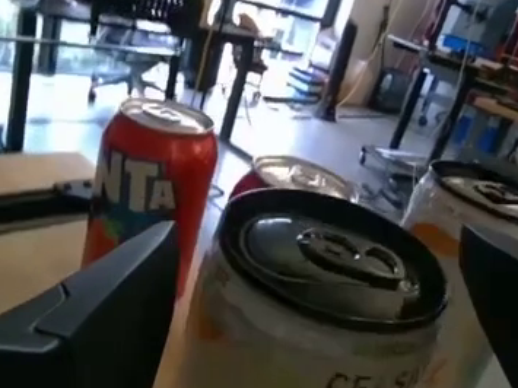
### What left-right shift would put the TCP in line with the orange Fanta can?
left: 8.3 cm

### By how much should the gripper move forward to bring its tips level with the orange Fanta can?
around 13.4 cm

